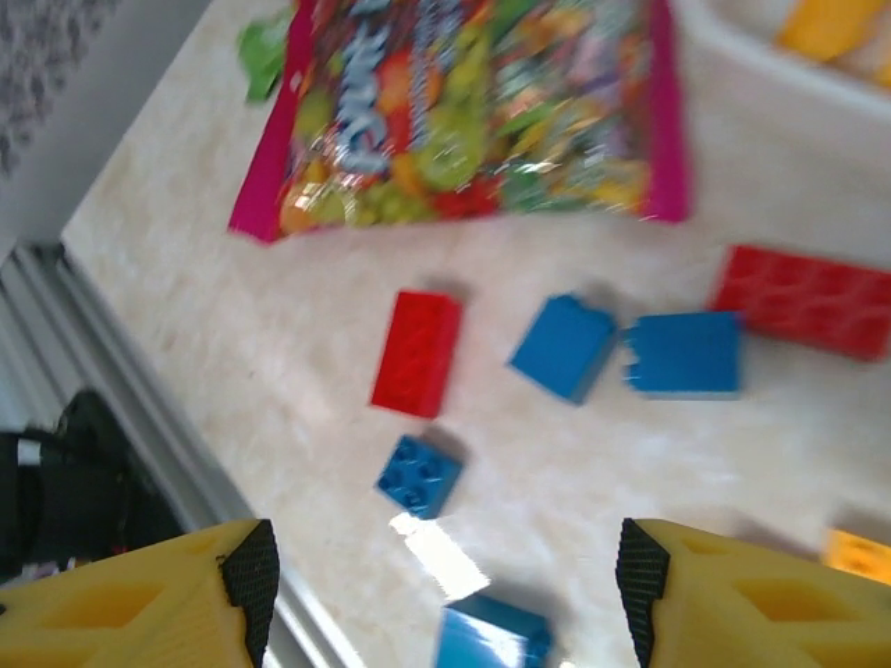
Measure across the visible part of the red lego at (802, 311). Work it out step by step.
Real size ≈ 3.3 cm
Edges: (796, 342), (814, 259)
Apparent size = √((814 − 796)² + (342 − 259)²) = 85 px
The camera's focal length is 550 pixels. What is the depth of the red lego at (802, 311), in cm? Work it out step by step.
Depth = focal length × real size / apparent size = 550 × 3.3 / 85 = 21.4 cm
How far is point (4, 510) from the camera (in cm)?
28.9
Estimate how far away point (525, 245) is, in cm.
29.2
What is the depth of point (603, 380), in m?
0.259
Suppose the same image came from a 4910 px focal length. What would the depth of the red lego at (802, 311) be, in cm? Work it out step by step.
Depth = focal length × real size / apparent size = 4910 × 3.3 / 85 = 190.6 cm
